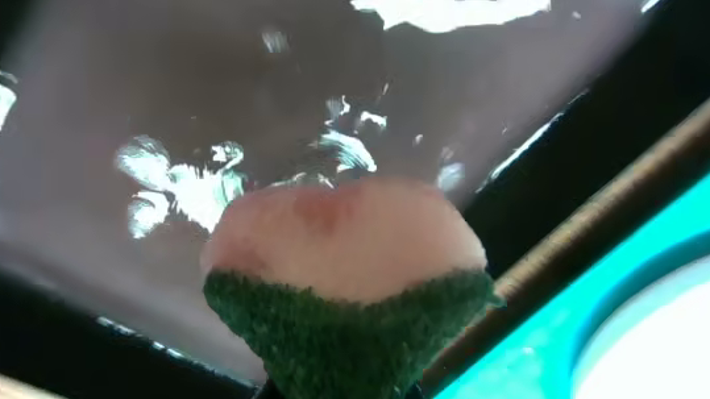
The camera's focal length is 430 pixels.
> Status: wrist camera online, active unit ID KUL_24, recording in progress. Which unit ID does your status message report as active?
KUL_24
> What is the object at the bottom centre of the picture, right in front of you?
A pink and green sponge
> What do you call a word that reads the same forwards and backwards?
A word that reads the same in both directions is called a palindrome.
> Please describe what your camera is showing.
A pink sponge with a dark green scouring side is held over a shiny, greyish-brown surface with black edges, with something bright turquoise and white at the lower right.
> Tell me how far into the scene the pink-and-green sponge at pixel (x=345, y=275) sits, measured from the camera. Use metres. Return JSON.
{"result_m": 0.071}
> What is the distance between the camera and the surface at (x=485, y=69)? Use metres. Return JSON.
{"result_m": 0.154}
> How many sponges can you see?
You can see one sponge.
